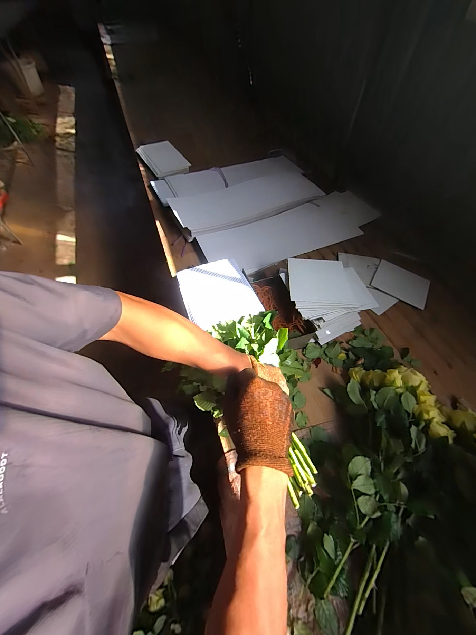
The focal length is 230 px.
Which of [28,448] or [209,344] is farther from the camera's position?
[209,344]

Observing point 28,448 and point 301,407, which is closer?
point 28,448

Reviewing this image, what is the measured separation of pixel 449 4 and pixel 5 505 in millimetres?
1425

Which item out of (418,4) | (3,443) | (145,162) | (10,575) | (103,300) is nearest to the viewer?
(10,575)

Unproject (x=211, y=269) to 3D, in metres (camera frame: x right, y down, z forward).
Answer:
(-0.070, -0.127, 0.618)

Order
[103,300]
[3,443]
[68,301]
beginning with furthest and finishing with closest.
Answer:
[103,300], [68,301], [3,443]

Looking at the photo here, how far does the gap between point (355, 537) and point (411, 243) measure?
0.94m

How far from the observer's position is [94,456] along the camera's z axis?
26.3cm

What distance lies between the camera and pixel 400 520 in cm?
40.1

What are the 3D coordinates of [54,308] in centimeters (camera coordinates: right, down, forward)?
(-19.3, -1.0, 24.3)

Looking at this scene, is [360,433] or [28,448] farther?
[360,433]

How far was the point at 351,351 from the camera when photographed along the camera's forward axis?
64.8cm

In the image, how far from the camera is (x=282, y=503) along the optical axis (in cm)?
23.6

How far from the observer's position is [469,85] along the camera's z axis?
2.330ft

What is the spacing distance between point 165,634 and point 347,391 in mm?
1067

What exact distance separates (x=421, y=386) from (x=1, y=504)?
27.36 inches

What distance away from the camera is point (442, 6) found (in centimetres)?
69.4

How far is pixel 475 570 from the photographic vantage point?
1.105 feet

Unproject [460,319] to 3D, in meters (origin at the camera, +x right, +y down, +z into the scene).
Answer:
(0.654, 0.007, 0.683)

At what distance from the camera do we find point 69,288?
26.4 cm

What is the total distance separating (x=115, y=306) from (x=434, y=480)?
2.015ft

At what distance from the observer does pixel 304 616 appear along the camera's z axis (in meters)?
0.39

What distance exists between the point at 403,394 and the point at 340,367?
0.15 meters
